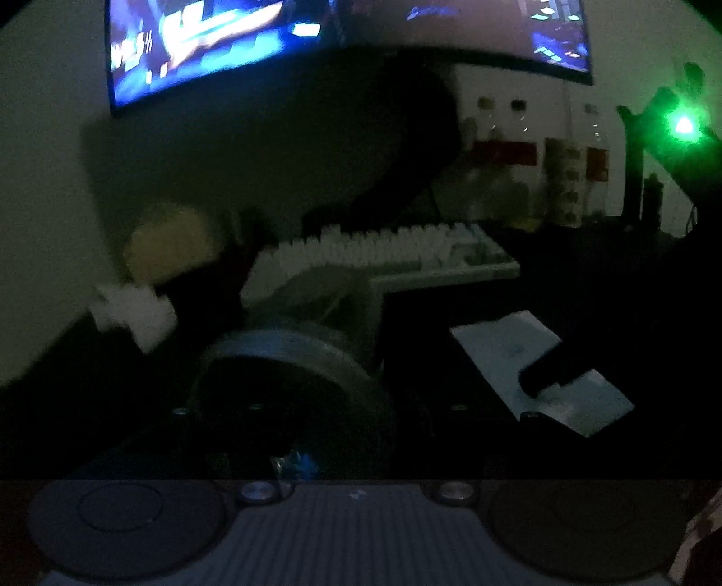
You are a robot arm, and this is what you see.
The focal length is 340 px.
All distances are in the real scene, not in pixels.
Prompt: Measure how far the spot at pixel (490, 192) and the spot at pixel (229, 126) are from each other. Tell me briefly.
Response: I'd say 52.2 cm.

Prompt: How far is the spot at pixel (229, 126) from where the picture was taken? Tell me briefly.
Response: Roughly 51.6 cm from the viewpoint.

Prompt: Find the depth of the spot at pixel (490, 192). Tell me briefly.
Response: 62.5 cm.

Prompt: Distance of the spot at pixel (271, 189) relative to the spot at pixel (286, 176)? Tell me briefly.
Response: Roughly 3.7 cm in a straight line.

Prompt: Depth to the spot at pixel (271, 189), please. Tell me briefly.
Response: The camera is 57.8 cm from the spot at pixel (271, 189).

